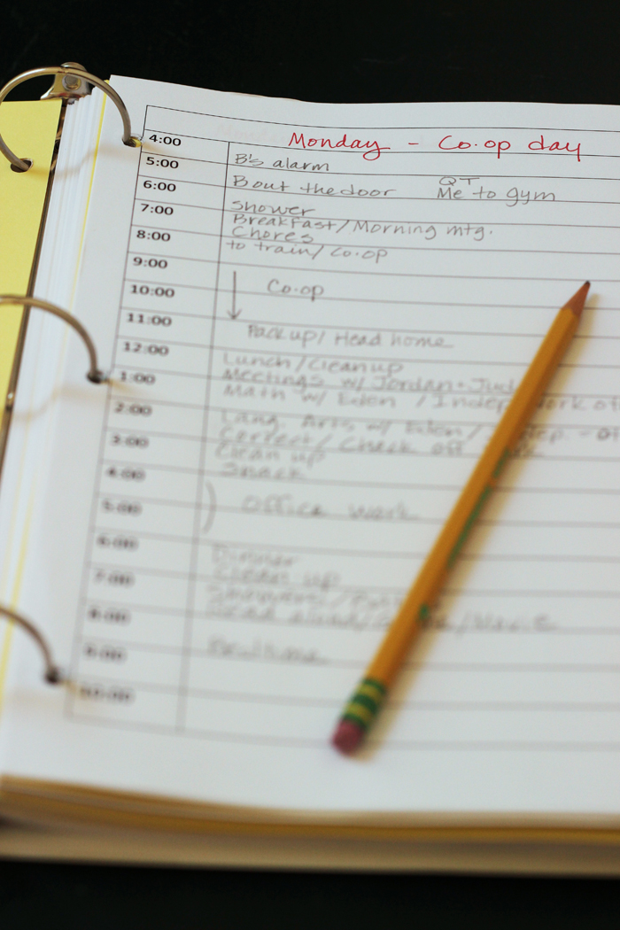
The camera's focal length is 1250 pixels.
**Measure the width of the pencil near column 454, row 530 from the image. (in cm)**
About 0.8 centimeters.

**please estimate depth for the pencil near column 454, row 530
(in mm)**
About 386 millimeters.

